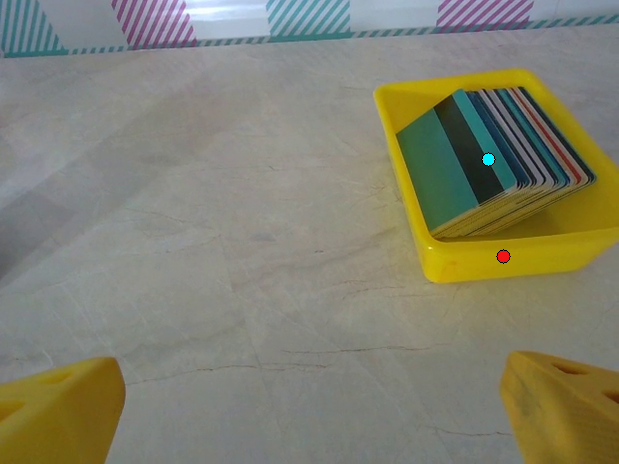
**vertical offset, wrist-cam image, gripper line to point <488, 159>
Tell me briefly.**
Point <488, 159> is 2.2 cm up.

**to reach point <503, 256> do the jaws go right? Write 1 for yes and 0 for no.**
1

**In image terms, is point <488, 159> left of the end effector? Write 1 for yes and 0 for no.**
0

